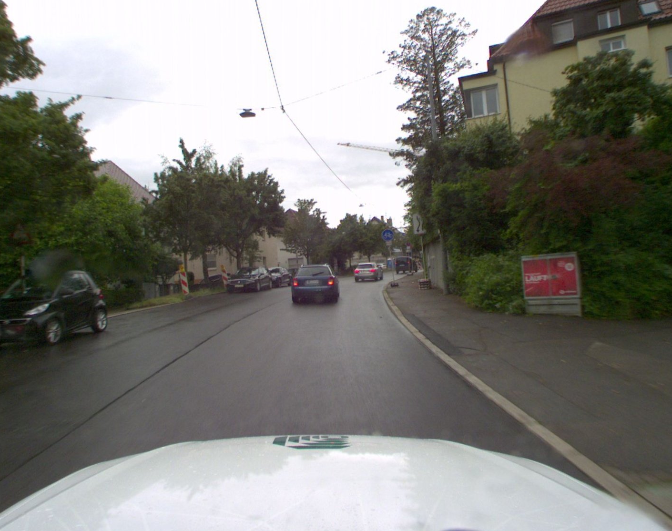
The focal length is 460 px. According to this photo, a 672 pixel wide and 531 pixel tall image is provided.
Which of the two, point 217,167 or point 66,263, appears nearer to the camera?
point 66,263

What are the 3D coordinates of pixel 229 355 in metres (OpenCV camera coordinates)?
(-1.77, 1.45, 7.47)

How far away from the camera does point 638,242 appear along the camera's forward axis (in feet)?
38.3

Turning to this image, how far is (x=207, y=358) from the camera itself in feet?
23.8

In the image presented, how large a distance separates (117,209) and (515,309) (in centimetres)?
1871

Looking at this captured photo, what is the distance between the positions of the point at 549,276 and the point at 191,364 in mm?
8024

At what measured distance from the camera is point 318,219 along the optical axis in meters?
46.8

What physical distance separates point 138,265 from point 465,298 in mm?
18654

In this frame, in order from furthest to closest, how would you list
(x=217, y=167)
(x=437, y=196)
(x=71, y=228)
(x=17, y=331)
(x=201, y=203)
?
(x=217, y=167) → (x=201, y=203) → (x=71, y=228) → (x=437, y=196) → (x=17, y=331)

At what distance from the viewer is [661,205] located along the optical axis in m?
11.3

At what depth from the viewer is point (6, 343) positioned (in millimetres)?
9179

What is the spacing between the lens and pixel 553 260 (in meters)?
10.6

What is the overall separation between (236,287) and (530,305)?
18034mm

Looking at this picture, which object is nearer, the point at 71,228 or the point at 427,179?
the point at 427,179

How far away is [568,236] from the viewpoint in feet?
34.3

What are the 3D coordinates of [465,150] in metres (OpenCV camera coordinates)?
(4.18, -3.75, 15.54)

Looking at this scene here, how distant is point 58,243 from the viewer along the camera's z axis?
62.9ft

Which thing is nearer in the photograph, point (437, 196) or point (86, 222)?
point (437, 196)

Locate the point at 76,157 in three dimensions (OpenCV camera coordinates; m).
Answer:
(-6.53, -2.67, 11.07)

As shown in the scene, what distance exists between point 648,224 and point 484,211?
3916 mm

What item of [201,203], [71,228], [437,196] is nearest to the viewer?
[437,196]

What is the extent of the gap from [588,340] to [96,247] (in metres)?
19.8

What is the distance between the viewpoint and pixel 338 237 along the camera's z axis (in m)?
58.0
